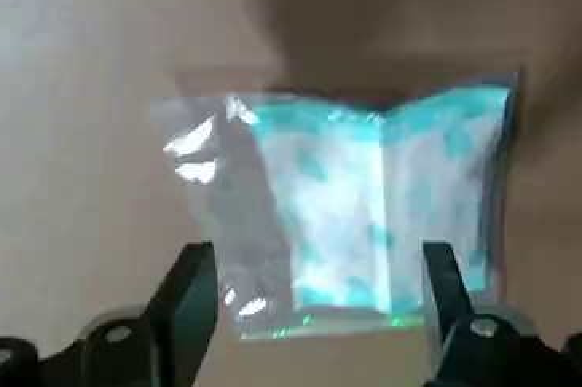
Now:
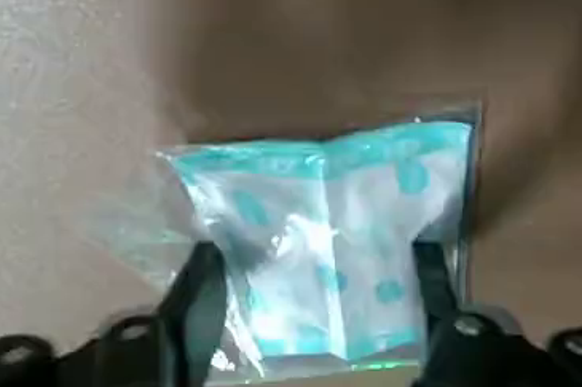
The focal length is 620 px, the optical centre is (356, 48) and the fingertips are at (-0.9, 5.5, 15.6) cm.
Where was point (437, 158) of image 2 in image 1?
[478, 124]
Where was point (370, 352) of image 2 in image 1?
[413, 306]
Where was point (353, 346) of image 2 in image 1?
[396, 300]
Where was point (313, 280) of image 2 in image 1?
[365, 237]
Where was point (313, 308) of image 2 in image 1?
[363, 262]
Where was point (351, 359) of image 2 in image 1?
[394, 312]
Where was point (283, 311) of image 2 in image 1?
[335, 263]
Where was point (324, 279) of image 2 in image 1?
[374, 237]
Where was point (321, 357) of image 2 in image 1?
[365, 310]
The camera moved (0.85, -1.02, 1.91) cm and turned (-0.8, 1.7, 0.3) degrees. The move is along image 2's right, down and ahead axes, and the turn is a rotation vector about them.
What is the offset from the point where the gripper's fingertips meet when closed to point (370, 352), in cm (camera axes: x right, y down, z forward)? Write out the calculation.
Same point in image 1: (413, 306)
Lens distortion: small
Without the rotation = (413, 306) rotated by (0.8, -1.7, -0.3) degrees = (396, 295)
Parallax in y = 295 - 352 = -57 px
Pixels from centre = 295 - 48 = 247 px
Depth = (focal length · move down - pixels from centre · move ahead) / parallax = (620 · (-1.02) - 247 · 1.91) / (-57) = (-632.4 - 471.77) / (-57) = -1104.17 / (-57) = 19.4 cm
Right of the camera ≈ 0.5 cm
Down from the camera ≈ 9.6 cm
From the fingertips = (right, down, depth) - fingertips = (0.5, 9.6, 19.4) - (-0.9, 5.5, 15.6) = (1.4, 4.1, 3.8) cm
Would the fingertips close on that exact spot? no
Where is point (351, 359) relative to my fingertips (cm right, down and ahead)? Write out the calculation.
Same point in image 1: (394, 312)
Lens distortion: small
Without the rotation = (394, 312) rotated by (0.8, -1.7, -0.3) degrees = (377, 301)
Parallax in y = 301 - 359 = -58 px
Pixels from centre = 301 - 48 = 253 px
Depth = (focal length · move down - pixels from centre · move ahead) / parallax = (620 · (-1.02) - 253 · 1.91) / (-58) = (-632.4 - 483.23) / (-58) = -1115.63 / (-58) = 19.2 cm
Right of the camera = (x - centre x) · depth / focal length = (351 - 356) · 19.2 / 620 = -0.2 cm
Down from the camera = (y - centre y) · depth / focal length = (359 - 48) · 19.2 / 620 = 9.6 cm
From the fingertips = (right, down, depth) - fingertips = (-0.2, 9.6, 19.2) - (-0.9, 5.5, 15.6) = (0.7, 4.1, 3.6) cm
Would the fingertips close on that exact spot? no
